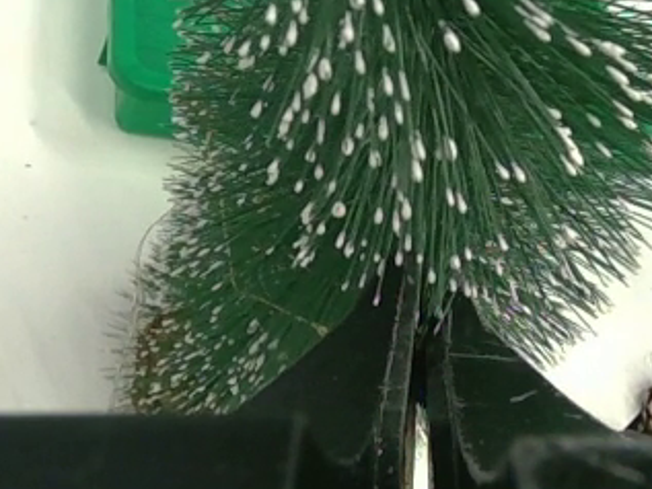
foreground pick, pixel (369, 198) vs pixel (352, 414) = pixel (352, 414)
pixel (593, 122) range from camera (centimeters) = 12.4
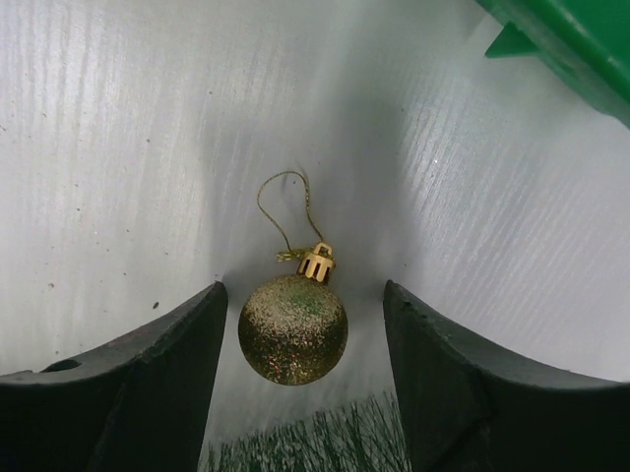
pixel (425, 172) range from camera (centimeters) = 13.1
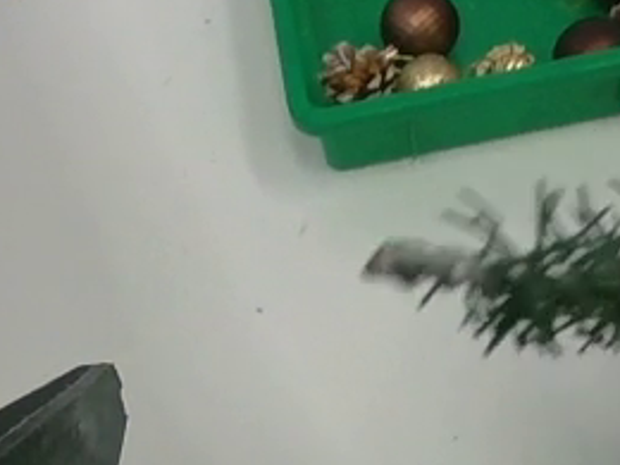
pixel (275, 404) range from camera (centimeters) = 47.5
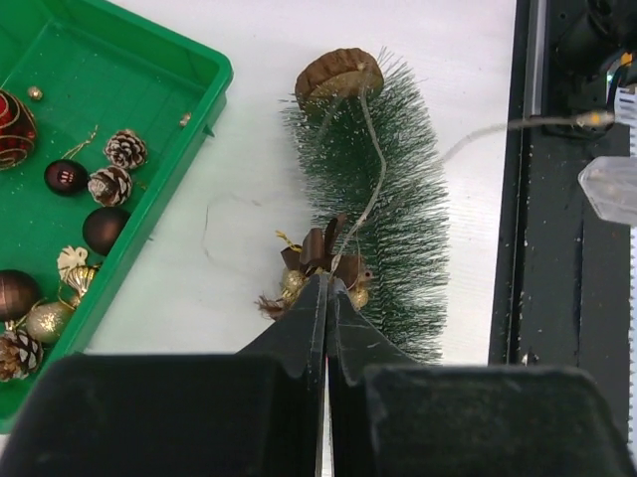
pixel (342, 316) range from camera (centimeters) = 10.2
